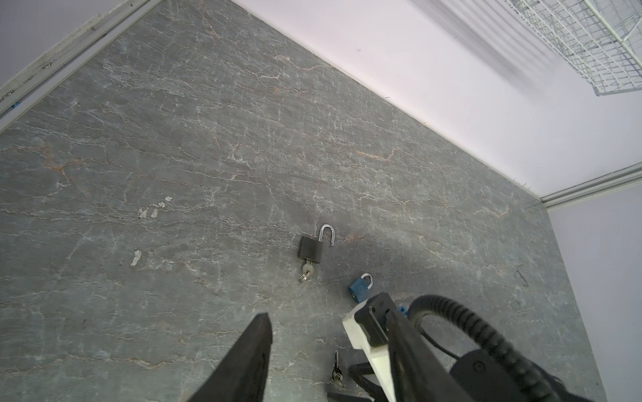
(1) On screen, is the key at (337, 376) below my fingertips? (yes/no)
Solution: Yes.
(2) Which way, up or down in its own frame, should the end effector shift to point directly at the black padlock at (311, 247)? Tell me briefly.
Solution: It's down.
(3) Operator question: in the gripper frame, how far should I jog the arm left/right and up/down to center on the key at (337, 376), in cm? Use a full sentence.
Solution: It's 1.7 cm right and 22.3 cm down in the gripper's frame.
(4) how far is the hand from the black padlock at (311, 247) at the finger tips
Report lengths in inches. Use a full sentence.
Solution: The black padlock at (311, 247) sits 9.0 in from the gripper's fingertips.
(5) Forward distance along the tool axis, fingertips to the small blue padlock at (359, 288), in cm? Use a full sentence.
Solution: Moving straight along its axis, the tool tip reaches the level of the small blue padlock at (359, 288) after 17.6 cm.
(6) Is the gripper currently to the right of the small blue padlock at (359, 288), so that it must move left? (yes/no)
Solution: No.
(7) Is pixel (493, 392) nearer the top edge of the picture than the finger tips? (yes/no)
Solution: No.
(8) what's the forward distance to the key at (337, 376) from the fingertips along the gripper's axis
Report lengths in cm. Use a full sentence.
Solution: Along the gripper's pointing direction, the key at (337, 376) lies ahead of the fingertips by 9.7 cm.
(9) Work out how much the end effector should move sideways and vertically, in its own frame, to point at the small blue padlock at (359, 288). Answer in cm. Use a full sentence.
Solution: It's 5.3 cm right and 16.8 cm down in the gripper's frame.
